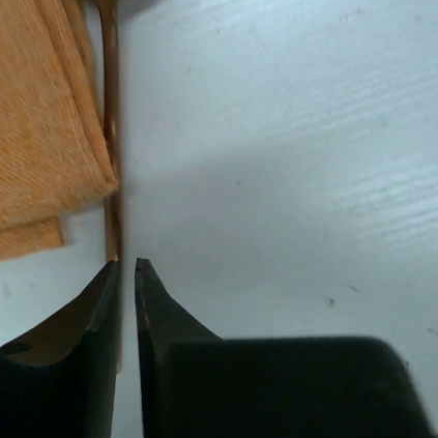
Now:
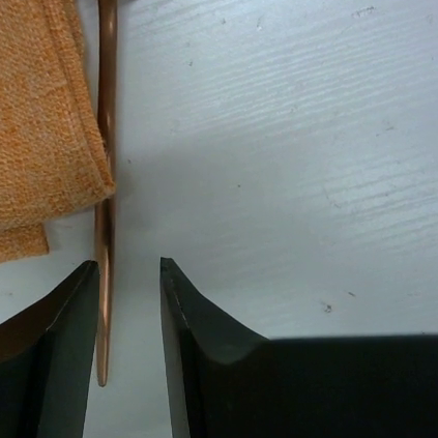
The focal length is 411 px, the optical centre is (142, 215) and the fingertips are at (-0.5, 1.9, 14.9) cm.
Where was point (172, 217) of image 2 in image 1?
[176, 215]
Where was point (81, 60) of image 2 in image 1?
[85, 72]
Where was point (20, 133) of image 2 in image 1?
[33, 137]
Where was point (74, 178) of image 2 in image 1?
[78, 176]
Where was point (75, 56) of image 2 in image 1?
[79, 68]
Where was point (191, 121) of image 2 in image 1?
[191, 123]
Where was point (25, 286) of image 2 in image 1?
[45, 278]
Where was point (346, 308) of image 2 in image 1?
[348, 302]
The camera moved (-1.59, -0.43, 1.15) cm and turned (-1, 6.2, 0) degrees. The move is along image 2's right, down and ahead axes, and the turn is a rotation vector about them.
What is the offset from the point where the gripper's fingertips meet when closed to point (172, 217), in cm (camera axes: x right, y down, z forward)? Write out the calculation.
In image 1: (176, 215)
Lens distortion: small
Without the rotation = (176, 215) rotated by (1, -6.2, 0) degrees = (131, 208)
Disparity in x = 131 - 172 = -41 px
Pixels from centre = 131 - 142 = -11 px
Depth = (focal length × move right - pixels from centre × move ahead) / disparity = (411 × (-1.59) - (-11) × 1.15) / (-41) = (-653.49 - (-12.65)) / (-41) = -640.84 / (-41) = 15.6 cm
Right of the camera = (x - centre x) × depth / focal length = (172 - 142) × 15.6 / 411 = 1.1 cm
Down from the camera = (y - centre y) × depth / focal length = (217 - 215) × 15.6 / 411 = 0.1 cm
Offset = (right, down, depth) - fingertips = (1.1, 0.1, 15.6) - (-0.5, 1.9, 14.9) = (1.6, -1.8, 0.7) cm
Between the fingers? no
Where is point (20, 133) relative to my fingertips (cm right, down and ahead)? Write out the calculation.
In image 1: (33, 137)
Lens distortion: small
Without the rotation = (33, 137) rotated by (1, -6.2, 0) degrees = (-17, 127)
Disparity in x = -17 - 20 = -37 px
Pixels from centre = -17 - 142 = -159 px
Depth = (focal length × move right - pixels from centre × move ahead) / disparity = (411 × (-1.59) - (-159) × 1.15) / (-37) = (-653.49 - (-182.85)) / (-37) = -470.64 / (-37) = 12.7 cm
Right of the camera = (x - centre x) × depth / focal length = (20 - 142) × 12.7 / 411 = -3.8 cm
Down from the camera = (y - centre y) × depth / focal length = (133 - 215) × 12.7 / 411 = -2.5 cm
Offset = (right, down, depth) - fingertips = (-3.8, -2.5, 12.7) - (-0.5, 1.9, 14.9) = (-3.3, -4.4, -2.2) cm
Between the fingers? no
